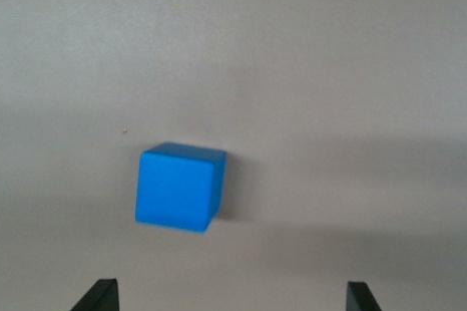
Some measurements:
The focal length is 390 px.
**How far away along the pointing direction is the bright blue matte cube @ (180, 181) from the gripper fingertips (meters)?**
0.091 m

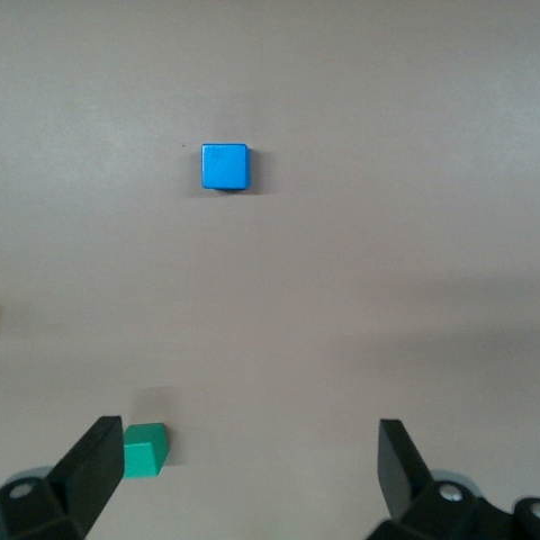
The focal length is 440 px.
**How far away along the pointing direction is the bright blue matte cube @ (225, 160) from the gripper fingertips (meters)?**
0.337 m

